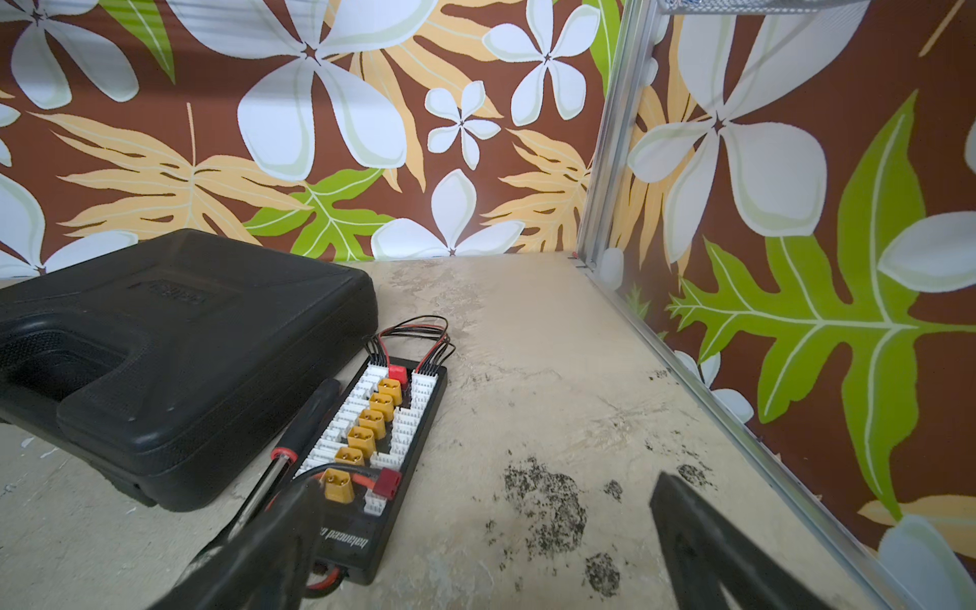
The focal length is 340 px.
Q1. How much left-right adjustment before the fingers are lined up with the screwdriver @ (301, 438)? Use a full sentence.
A1. Measured sideways from the fingers, the position of the screwdriver @ (301, 438) is 118 mm to the left.

Q2. How much left-right adjustment before the fingers are lined up with the black carry case @ (174, 359)? Use a full sentence.
A2. Measured sideways from the fingers, the position of the black carry case @ (174, 359) is 184 mm to the left.

Q3. 200 mm forward along the gripper axis — would that still leave it short of the screwdriver @ (301, 438)? Write 1 for yes and 0 for no.
A3. 0

Q4. Estimate how much forward motion is left before the fingertips come level with the black carry case @ (174, 359). Use a full sentence.
A4. The axial distance from the jaws to the black carry case @ (174, 359) is 102 mm.

